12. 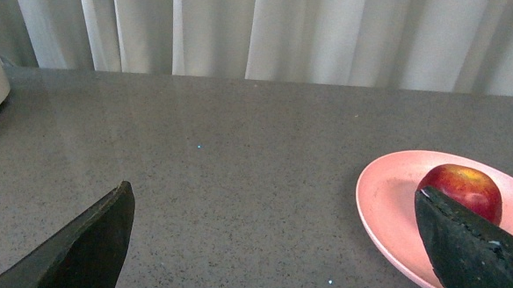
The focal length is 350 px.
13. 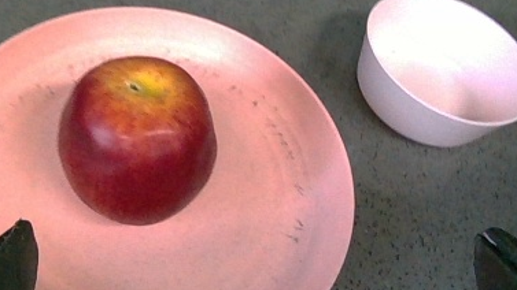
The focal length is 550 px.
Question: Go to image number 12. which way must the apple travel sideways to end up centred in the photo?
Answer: left

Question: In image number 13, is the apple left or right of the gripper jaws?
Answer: left

